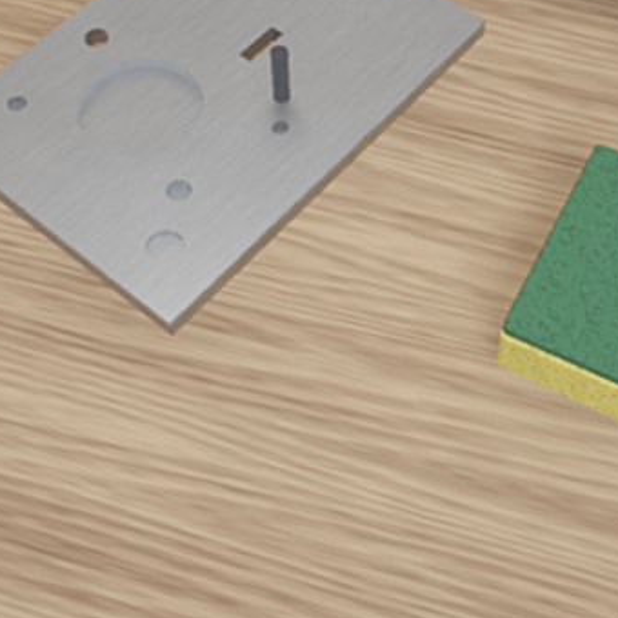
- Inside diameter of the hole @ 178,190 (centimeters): 1.0
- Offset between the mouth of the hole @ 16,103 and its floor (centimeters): 0.6
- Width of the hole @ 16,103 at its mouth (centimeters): 0.8
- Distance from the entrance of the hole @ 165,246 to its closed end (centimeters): 0.4
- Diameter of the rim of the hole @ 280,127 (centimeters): 0.7
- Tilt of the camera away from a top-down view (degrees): 30
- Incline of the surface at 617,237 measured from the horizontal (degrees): 0
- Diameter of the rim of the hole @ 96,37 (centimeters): 1.1
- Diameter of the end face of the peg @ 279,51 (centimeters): 0.7
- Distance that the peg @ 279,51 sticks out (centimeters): 2.7
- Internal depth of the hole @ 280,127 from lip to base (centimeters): 0.6
